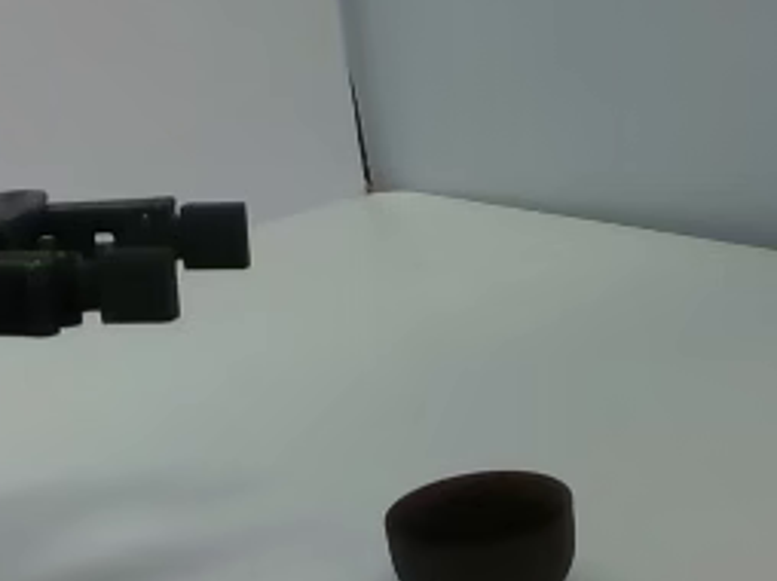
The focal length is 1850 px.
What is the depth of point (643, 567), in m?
0.514
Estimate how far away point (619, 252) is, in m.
0.861
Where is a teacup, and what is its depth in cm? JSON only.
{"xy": [484, 542], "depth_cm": 48.3}
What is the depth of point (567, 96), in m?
0.911
